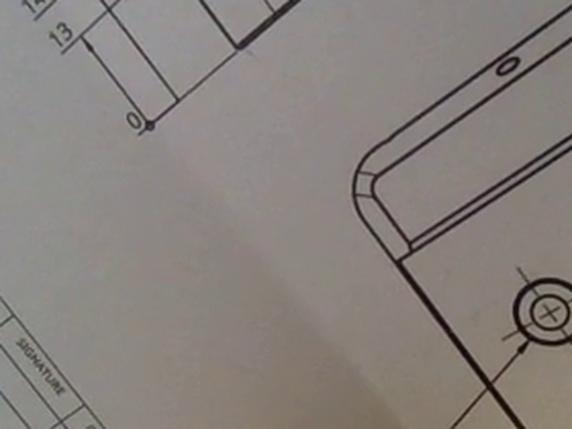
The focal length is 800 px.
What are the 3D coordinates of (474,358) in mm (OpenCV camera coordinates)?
(20, 15, 83)

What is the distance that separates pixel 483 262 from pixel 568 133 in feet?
0.05

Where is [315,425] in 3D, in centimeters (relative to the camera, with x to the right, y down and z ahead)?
(0.4, 2.4, 9.2)

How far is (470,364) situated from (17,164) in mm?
56

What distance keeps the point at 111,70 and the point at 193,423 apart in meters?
0.04

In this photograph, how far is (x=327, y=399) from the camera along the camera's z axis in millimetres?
90

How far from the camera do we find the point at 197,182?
89mm

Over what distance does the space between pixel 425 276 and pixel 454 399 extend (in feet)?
0.05

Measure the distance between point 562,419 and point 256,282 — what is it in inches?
1.44

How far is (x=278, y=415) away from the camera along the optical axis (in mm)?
93

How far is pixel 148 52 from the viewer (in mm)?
87

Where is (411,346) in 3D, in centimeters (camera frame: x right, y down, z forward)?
(1.4, 1.4, 8.5)

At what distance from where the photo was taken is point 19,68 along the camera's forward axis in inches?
3.64

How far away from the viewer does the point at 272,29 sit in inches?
3.23

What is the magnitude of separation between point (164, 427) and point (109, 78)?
4.2cm

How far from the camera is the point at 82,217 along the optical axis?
0.10m

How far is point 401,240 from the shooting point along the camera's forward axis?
8.3 cm

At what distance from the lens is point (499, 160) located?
0.08 meters
